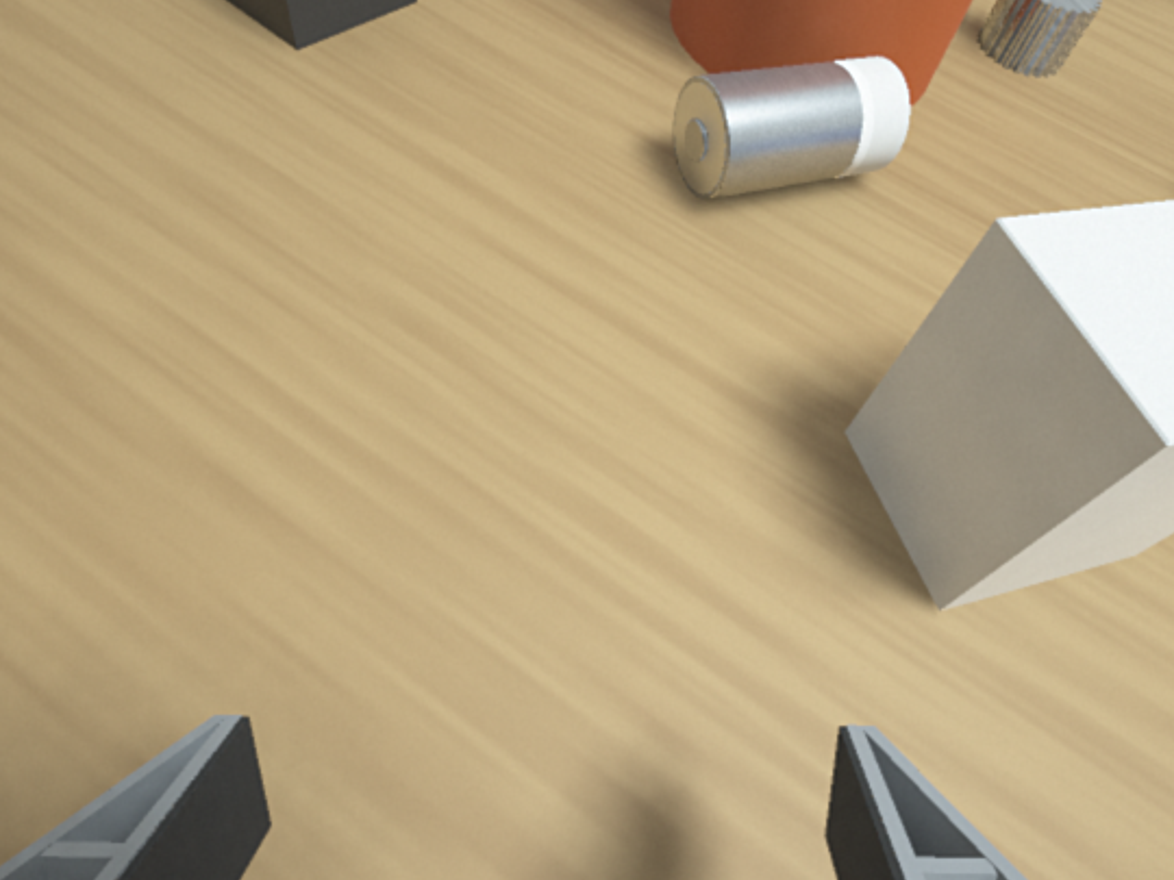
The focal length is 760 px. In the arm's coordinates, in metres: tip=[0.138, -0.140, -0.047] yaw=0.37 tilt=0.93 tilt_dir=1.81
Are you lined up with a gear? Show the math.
Gear: at (1038, 20)
Going straight down, the gripper lands at: (532, 812)
Error right in the image ≈ 0.132 m
Error up in the image ≈ 0.222 m
Image right, in the arm's axes = (cos(yaw), sin(yaw)) = (cos(0.37), sin(0.37)) = (0.932, 0.362)
Image up, in the arm's axes = (-sin(yaw), cos(yaw)) = (-0.362, 0.932)
Move = error right * image right + error up * image up = 0.132 * (0.932, 0.362) + 0.222 * (-0.362, 0.932) = (0.043, 0.255) m
New position = tip + move = (0.138, -0.140) + (0.043, 0.255) = (0.181, 0.115) m
Distance to move = sqrt(0.043^2 + 0.255^2) = 0.259 m
Lined up (within 0.02 m)? 0.259 >= 0.02, so no
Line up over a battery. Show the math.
Battery: at (788, 124)
Going straight down, the gripper lands at: (532, 812)
Error right in the image ≈ 0.044 m
Error up in the image ≈ 0.138 m
Image right, in the arm's axes = (cos(yaw), sin(yaw)) = (cos(0.37), sin(0.37)) = (0.932, 0.362)
Image up, in the arm's axes = (-sin(yaw), cos(yaw)) = (-0.362, 0.932)
Move = error right * image right + error up * image up = 0.044 * (0.932, 0.362) + 0.138 * (-0.362, 0.932) = (-0.009, 0.145) m
New position = tip + move = (0.138, -0.140) + (-0.009, 0.145) = (0.129, 0.005) m
Distance to move = sqrt((-0.009)^2 + 0.145^2) = 0.145 m
Already lined up (within 0.02 m)? 0.145 >= 0.02, so no
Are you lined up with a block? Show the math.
Block: at (1094, 392)
Going straight down, the gripper lands at: (532, 812)
Error right in the image ≈ 0.066 m
Error up in the image ≈ 0.045 m
Image right, in the arm's axes = (cos(yaw), sin(yaw)) = (cos(0.37), sin(0.37)) = (0.932, 0.362)
Image up, in the arm's axes = (-sin(yaw), cos(yaw)) = (-0.362, 0.932)
Move = error right * image right + error up * image up = 0.066 * (0.932, 0.362) + 0.045 * (-0.362, 0.932) = (0.045, 0.066) m
New position = tip + move = (0.138, -0.140) + (0.045, 0.066) = (0.183, -0.074) m
Distance to move = sqrt(0.045^2 + 0.066^2) = 0.080 m
Lined up (within 0.02 m)? 0.080 >= 0.02, so no
